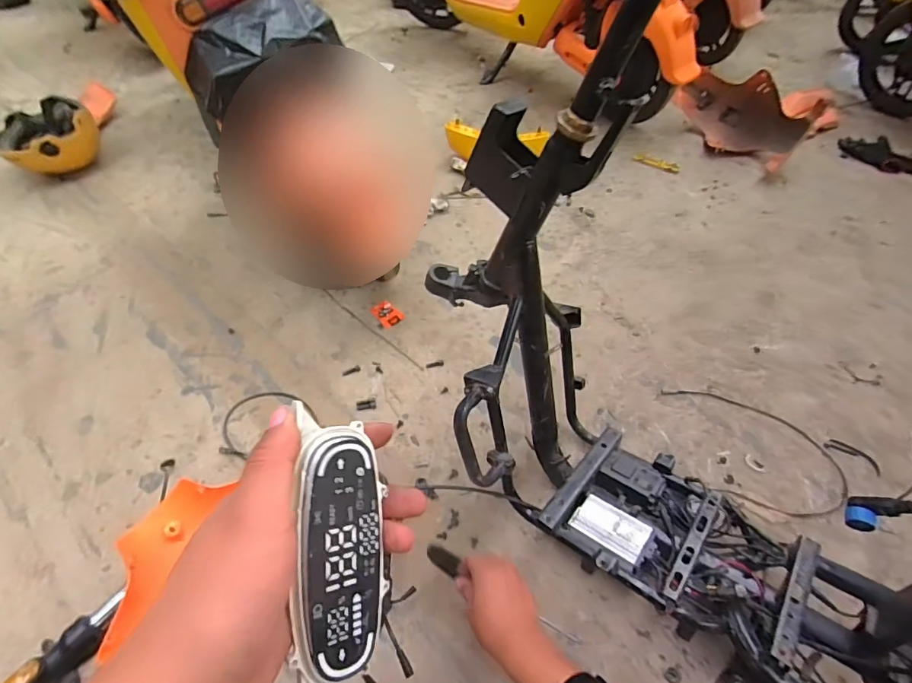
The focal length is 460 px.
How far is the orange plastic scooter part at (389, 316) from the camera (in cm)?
106.1
